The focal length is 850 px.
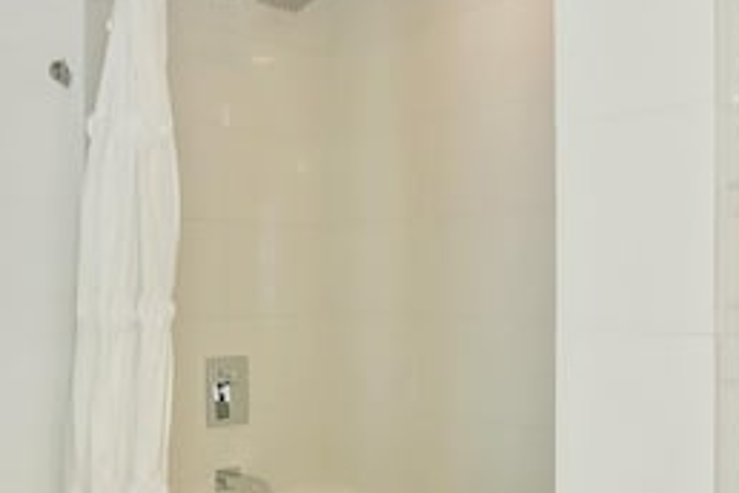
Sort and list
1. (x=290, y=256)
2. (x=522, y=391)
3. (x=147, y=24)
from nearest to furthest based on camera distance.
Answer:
(x=147, y=24)
(x=522, y=391)
(x=290, y=256)

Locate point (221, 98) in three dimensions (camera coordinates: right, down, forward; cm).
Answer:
(-48, -46, 269)

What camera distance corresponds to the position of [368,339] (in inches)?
109

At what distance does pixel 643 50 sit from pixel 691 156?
17 cm

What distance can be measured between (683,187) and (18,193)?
1715 mm

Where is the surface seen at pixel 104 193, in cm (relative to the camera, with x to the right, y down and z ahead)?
(-64, -12, 200)

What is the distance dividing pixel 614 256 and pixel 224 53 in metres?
1.77

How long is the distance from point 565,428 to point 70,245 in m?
1.55

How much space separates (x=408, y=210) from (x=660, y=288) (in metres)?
1.50

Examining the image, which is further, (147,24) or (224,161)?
(224,161)

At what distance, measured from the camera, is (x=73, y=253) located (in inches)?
91.6

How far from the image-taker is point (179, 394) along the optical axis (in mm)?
2522

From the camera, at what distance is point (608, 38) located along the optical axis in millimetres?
1289

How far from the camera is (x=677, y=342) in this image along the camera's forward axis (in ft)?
3.92

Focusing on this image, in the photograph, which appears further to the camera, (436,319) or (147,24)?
(436,319)

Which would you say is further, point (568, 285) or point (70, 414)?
point (70, 414)

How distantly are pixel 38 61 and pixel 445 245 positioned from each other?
1.27 metres

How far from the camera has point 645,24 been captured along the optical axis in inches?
49.3

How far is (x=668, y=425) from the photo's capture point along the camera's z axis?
1193mm

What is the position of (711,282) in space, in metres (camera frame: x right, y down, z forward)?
(0.44, 0.05, 1.16)

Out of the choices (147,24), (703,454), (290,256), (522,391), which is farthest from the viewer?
(290,256)

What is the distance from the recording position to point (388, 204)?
2.74m

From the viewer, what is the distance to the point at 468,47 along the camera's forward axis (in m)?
2.55
